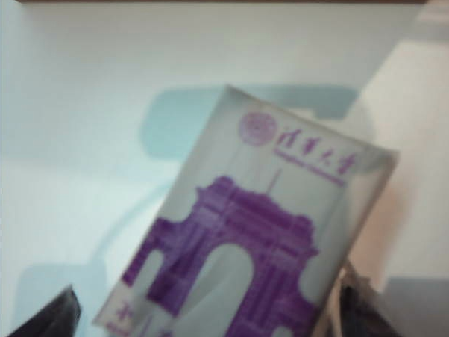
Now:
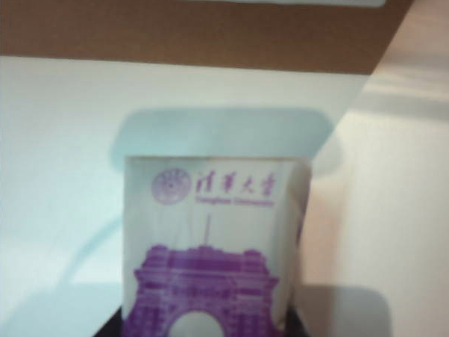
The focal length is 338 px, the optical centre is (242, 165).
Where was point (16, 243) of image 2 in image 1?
[77, 176]
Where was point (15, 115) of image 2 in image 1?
[69, 60]
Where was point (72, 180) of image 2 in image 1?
[125, 119]
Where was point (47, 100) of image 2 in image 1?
[99, 46]
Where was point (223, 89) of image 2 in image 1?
[267, 29]
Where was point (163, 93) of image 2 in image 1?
[208, 35]
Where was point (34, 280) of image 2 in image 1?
[94, 209]
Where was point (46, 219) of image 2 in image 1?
[103, 155]
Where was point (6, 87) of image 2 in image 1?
[60, 35]
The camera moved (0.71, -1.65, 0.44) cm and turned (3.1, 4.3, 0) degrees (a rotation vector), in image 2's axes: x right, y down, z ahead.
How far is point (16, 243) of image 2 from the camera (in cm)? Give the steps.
Match in image 1: (77, 176)
Lens distortion: small
Without the rotation = (77, 176) rotated by (-3.1, -4.3, 0) degrees = (44, 195)
Disparity in y = 195 - 243 = -48 px
Pixels from centre = 195 - 165 = 30 px
Depth = (focal length × move down - pixels from centre × move ahead) / disparity = (338 × (-1.65) - 30 × 0.44) / (-48) = (-557.7 - 13.2) / (-48) = -570.9 / (-48) = 11.9 cm
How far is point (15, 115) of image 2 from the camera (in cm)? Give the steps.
Match in image 1: (69, 60)
Lens distortion: small
Without the rotation = (69, 60) rotated by (-3.1, -4.3, 0) degrees = (39, 76)
Disparity in y = 76 - 115 = -39 px
Pixels from centre = 76 - 165 = -89 px
Depth = (focal length × move down - pixels from centre × move ahead) / disparity = (338 × (-1.65) - (-89) × 0.44) / (-39) = (-557.7 - (-39.16)) / (-39) = -518.54 / (-39) = 13.3 cm
